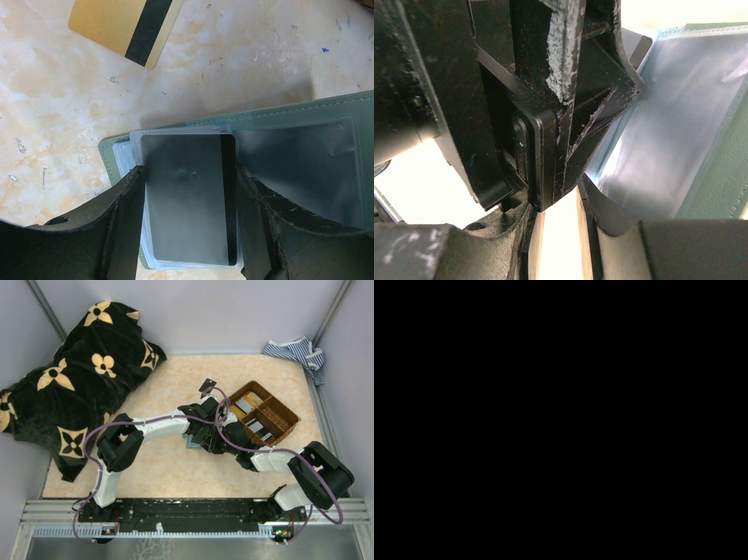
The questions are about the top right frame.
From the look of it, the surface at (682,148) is 138mm from the camera.
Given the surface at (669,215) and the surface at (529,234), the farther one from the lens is the surface at (669,215).
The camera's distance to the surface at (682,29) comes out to 137mm.
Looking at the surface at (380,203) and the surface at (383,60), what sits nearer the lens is the surface at (383,60).
